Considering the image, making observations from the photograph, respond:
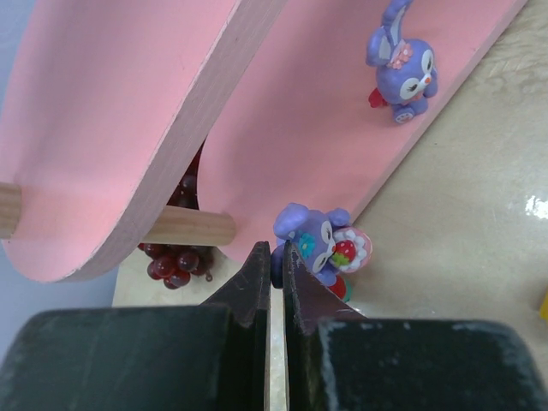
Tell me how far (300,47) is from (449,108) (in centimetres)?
13.6

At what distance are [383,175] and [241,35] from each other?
163 millimetres

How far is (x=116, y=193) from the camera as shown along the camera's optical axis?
120mm

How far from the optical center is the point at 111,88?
0.132 meters

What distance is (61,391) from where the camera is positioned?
0.029 metres

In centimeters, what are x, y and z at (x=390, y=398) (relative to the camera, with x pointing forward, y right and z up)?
(2.9, 1.0, -1.6)

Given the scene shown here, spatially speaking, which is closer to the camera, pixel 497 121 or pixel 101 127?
pixel 101 127

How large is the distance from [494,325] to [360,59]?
0.260 meters

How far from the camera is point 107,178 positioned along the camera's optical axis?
126 millimetres

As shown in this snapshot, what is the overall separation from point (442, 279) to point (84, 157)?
8.83 inches

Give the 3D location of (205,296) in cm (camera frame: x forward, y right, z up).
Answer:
(35.8, -8.1, -9.1)

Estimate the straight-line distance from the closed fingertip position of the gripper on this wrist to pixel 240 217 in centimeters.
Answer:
16.1

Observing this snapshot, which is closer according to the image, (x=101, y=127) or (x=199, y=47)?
(x=199, y=47)

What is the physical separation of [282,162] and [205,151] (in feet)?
0.325

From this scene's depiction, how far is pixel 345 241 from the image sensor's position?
0.180 metres

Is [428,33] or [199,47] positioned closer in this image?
[199,47]

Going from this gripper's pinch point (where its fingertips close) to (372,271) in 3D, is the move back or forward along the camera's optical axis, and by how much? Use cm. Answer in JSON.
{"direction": "forward", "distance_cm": 10.9}

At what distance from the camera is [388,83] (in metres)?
0.189

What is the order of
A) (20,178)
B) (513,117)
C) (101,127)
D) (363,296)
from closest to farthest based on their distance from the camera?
(101,127), (20,178), (513,117), (363,296)

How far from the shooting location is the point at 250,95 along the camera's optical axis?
12.58 inches

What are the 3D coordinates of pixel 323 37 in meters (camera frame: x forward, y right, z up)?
(0.280, 0.035, 0.145)

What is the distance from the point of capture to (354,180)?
0.809 feet

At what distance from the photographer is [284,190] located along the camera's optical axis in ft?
0.924

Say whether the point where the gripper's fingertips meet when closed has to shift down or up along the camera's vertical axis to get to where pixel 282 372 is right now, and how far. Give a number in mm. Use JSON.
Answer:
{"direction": "down", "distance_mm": 123}

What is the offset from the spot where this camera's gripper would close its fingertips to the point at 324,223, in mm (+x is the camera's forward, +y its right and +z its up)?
(17, 23, 12)

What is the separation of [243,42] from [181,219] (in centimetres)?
17.7

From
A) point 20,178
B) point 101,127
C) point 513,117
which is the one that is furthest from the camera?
point 513,117
